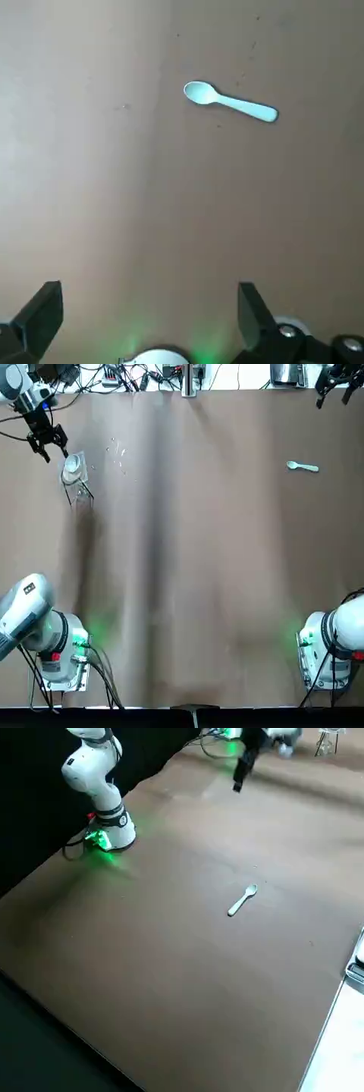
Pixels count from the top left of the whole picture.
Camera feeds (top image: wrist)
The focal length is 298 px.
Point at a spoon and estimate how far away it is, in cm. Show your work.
Position in the image: (231, 101)
Edge pixels: (183, 88), (278, 113)
Size in pixels = sqrt((278 - 183)^2 + (113 - 88)^2) = 98 px
Physical size ≈ 15.9 cm
Depth = focal length * physical size / size in pixels = 298 * 15.9 / 98 = 48.3 cm
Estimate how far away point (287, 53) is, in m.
0.45
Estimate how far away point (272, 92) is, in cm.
47.3
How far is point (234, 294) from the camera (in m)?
0.60
